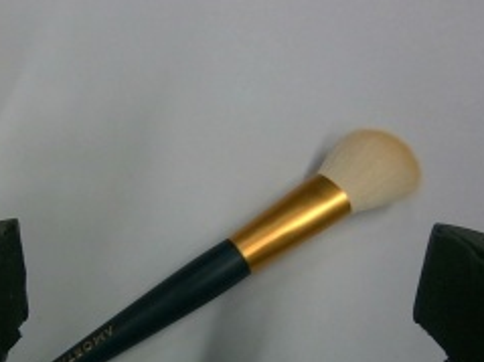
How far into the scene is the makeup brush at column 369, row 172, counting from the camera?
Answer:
16.4 centimeters
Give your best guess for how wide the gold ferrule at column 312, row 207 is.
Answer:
1.7 centimeters
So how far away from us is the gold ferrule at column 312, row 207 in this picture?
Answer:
16.7 centimeters
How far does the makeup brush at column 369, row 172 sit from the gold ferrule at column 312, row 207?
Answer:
2.4 centimeters
